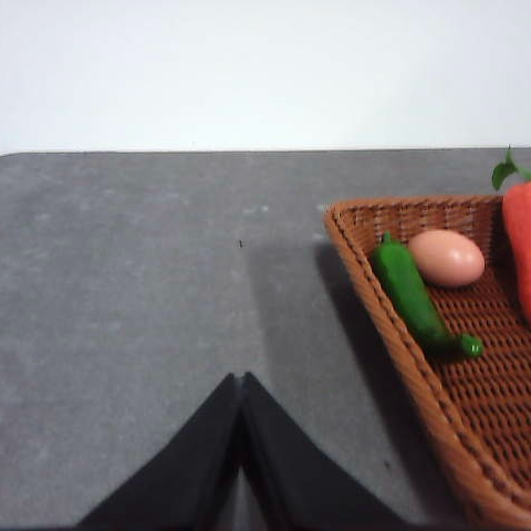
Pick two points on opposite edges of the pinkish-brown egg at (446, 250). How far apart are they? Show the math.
True size: about 4.3 cm
Opposite edges: (446, 230), (446, 285)
Size in the image = 285 - 230 = 55 px
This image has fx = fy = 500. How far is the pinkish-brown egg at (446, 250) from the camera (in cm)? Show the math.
Distance = focal length * true size / size in the image = 500 * 4.3 / 55 = 39.1 cm
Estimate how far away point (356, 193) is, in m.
0.596
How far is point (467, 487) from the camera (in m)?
0.197
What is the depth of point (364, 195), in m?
0.593
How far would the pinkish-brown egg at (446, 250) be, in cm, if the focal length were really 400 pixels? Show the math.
Distance = focal length * true size / size in the image = 400 * 4.3 / 55 = 31.3 cm
